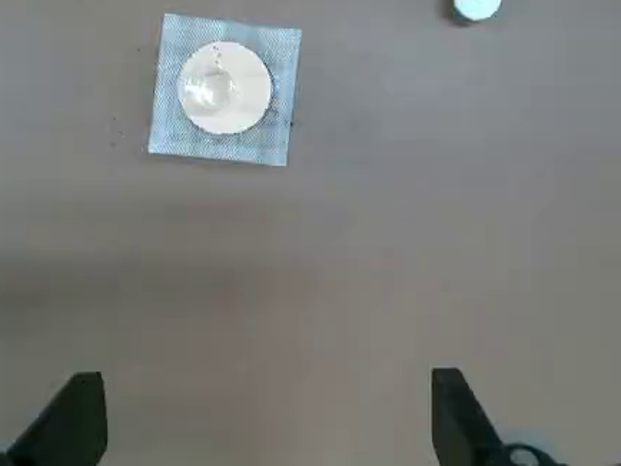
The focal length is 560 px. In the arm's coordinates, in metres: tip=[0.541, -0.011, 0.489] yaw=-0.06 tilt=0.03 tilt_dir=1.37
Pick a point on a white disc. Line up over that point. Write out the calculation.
White disc: pixel (225, 89)
Going straight down, the gripper lands at: (296, 191)
Offset right in the image ≈ -0.061 m
Offset up in the image ≈ 0.108 m
Image right, in the arm's axes = (cos(yaw), sin(yaw)) = (cos(-0.06), sin(-0.06)) = (0.998, -0.060)
Image up, in the arm's axes = (-sin(yaw), cos(yaw)) = (0.060, 0.998)
Move = offset right × image right + offset up × image up = -0.061 × (0.998, -0.060) + 0.108 × (0.060, 0.998) = (-0.054, 0.111) m
Goal = tip + move = (0.541, -0.011) + (-0.054, 0.111) = (0.487, 0.100) m
Distance to move = √((-0.054)² + 0.111²) = 0.123 m
Lined up before moving (within 0.02 m)? 0.123 ≥ 0.02, so no
